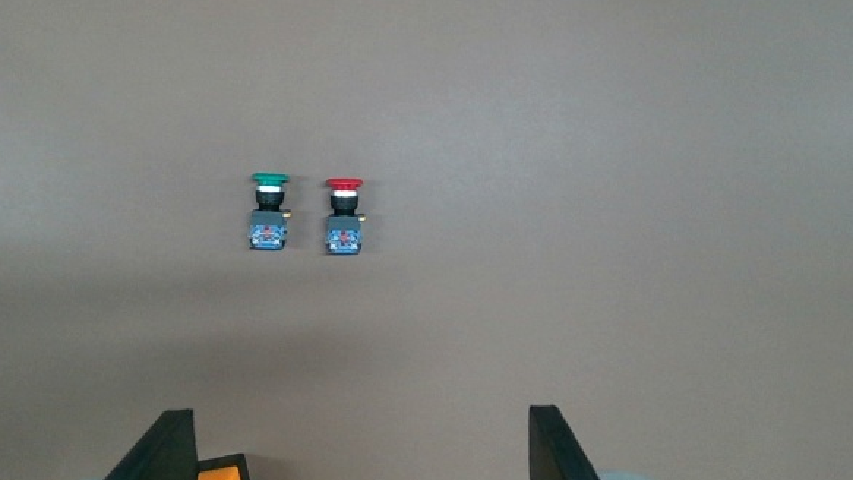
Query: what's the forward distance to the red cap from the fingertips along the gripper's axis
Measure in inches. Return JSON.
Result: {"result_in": 17.0}
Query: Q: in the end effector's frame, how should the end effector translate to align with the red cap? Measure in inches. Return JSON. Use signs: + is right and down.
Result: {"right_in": -1.8, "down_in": -1.5}
